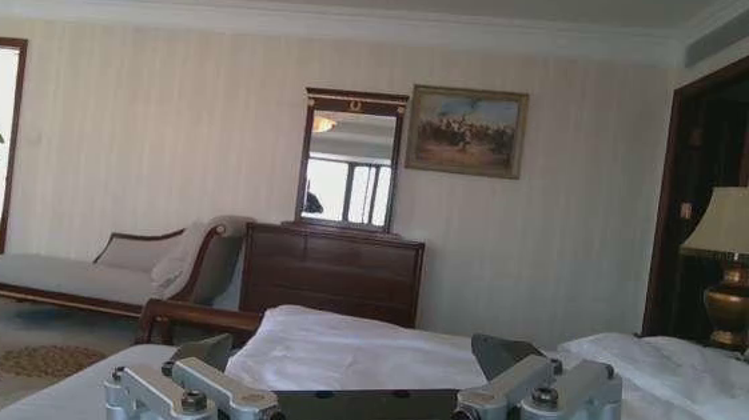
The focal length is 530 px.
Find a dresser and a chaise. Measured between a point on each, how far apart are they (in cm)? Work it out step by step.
Dresser: pixel (358, 274), depth: about 335.0 cm
Chaise: pixel (186, 264), depth: about 329.5 cm
Offset in the image plane: about 108.4 cm
Depth offset = 335.0 - 329.5 = 5.5 cm
Straight-line distance = sqrt(offset in the image plane^2 + depth offset^2) = sqrt(108.4^2 + 5.5^2) = 108.5 cm
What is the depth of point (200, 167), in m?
4.000
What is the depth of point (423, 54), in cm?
377.0
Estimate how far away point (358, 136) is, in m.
3.797
